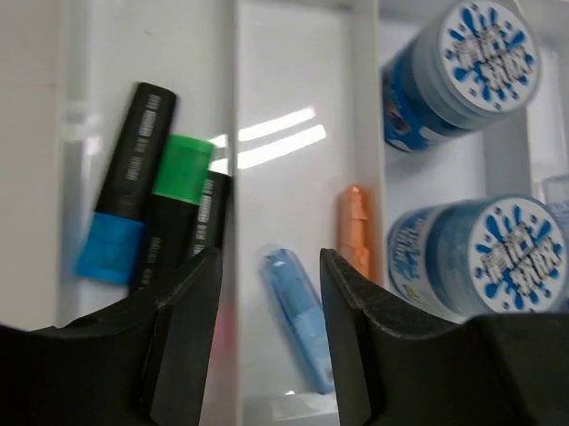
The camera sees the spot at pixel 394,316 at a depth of 0.077 m.
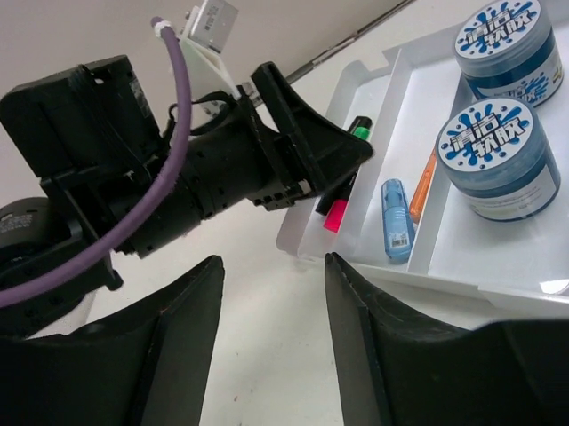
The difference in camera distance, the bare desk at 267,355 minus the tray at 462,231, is 0.087 m.
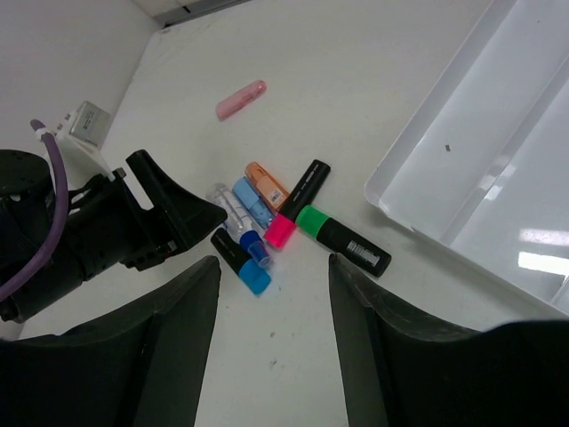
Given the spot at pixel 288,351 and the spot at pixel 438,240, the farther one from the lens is the spot at pixel 288,351.
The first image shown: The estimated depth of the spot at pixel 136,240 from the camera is 0.176 m.
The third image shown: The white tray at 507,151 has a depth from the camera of 0.290 m.
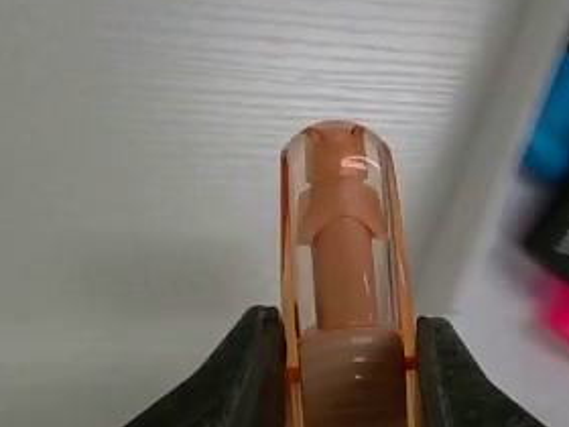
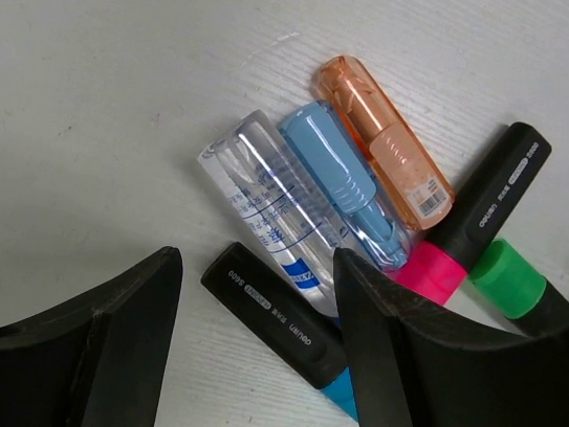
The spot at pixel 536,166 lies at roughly 0.193 m from the camera.
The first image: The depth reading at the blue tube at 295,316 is 0.198 m.
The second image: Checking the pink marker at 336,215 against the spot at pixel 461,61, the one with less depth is the spot at pixel 461,61.
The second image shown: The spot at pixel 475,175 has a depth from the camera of 0.227 m.
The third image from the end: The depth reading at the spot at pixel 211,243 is 0.447 m.
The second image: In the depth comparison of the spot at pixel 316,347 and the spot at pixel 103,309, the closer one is the spot at pixel 316,347.
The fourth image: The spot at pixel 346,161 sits 0.142 m from the camera.
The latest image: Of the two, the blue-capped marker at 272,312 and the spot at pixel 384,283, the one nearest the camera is the spot at pixel 384,283.
